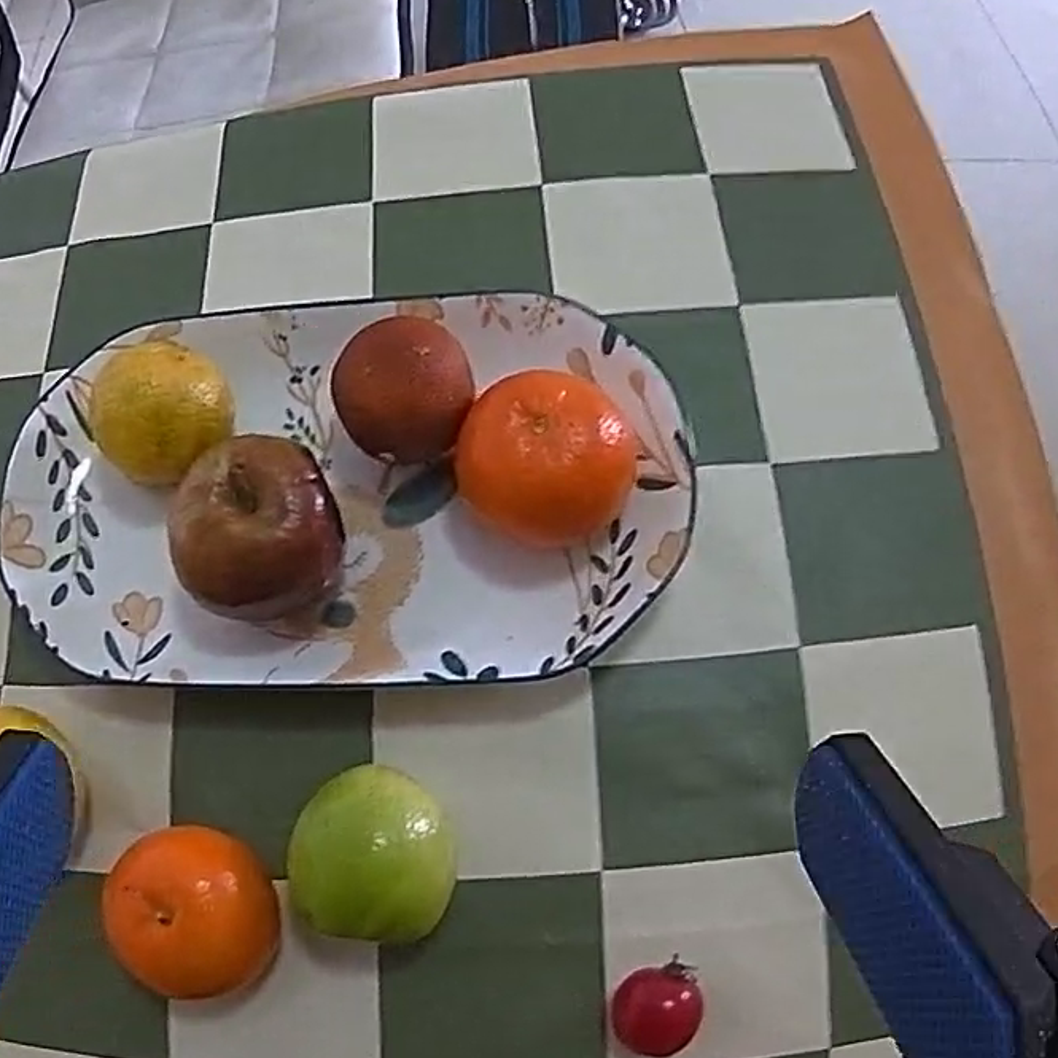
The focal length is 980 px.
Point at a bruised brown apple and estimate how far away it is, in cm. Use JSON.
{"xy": [256, 530], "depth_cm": 31.7}
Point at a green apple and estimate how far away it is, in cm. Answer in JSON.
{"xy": [371, 847], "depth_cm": 28.5}
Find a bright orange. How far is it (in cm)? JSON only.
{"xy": [548, 451], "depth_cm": 32.2}
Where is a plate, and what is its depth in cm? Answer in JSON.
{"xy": [441, 602], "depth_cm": 35.4}
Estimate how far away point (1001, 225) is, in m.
1.20
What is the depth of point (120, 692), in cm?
36.3
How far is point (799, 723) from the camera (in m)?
0.32
